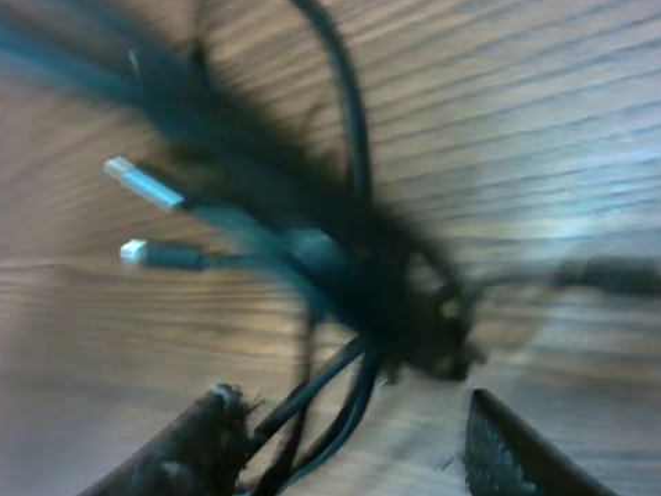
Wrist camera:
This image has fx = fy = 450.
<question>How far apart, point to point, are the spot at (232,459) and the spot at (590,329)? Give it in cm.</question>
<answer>~11.7 cm</answer>
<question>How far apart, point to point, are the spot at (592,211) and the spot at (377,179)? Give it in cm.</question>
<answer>~7.9 cm</answer>
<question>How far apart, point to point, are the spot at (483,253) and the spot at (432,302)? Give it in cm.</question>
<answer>~2.6 cm</answer>
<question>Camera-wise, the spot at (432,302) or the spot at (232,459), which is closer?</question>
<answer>The spot at (232,459)</answer>
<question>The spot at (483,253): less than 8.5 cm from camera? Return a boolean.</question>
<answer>False</answer>
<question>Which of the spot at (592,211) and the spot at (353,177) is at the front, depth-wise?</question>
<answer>The spot at (592,211)</answer>
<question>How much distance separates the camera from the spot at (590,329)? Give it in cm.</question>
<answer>~13.9 cm</answer>
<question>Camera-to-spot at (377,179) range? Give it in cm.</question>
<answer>~18.1 cm</answer>
